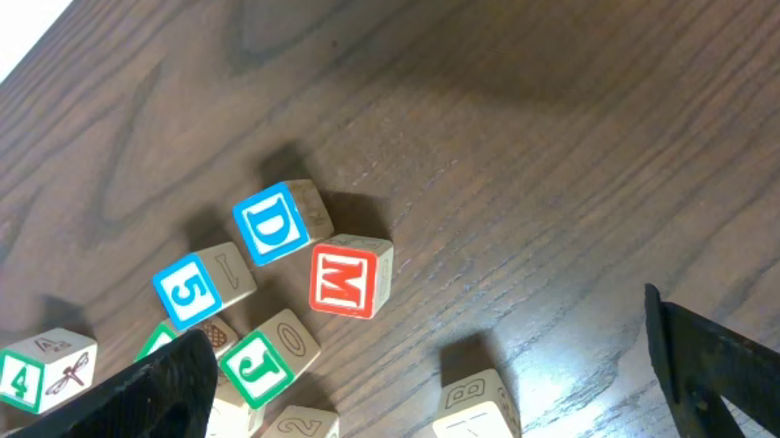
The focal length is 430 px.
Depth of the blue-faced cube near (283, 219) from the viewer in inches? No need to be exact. 8 inches
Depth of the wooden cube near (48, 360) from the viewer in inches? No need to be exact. 9 inches
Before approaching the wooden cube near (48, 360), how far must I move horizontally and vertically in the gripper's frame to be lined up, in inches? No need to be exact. left: 8 inches, down: 4 inches
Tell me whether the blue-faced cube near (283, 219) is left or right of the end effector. left
